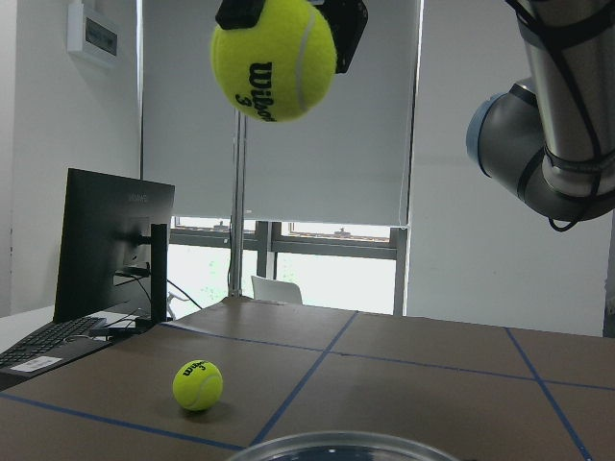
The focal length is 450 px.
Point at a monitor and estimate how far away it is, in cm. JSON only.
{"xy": [111, 269], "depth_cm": 105.8}
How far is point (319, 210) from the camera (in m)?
2.67
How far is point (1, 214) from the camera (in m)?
2.05
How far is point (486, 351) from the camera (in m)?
0.98
